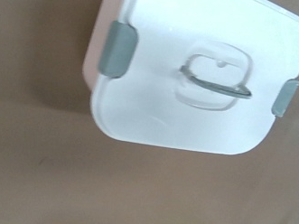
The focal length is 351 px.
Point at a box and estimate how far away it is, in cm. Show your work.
Location: (197, 123)
Edge pixels: (93, 31), (290, 99)
Span in pixels = sqrt((290 - 93)**2 + (99 - 31)**2) = 208 px
Real span ~ 33.2 cm
Distance from the camera = focal length * real span / span in pixels = 351 * 33.2 / 208 = 56.0 cm
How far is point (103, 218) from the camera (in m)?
0.753
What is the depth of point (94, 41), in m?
0.521
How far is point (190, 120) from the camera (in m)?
0.515
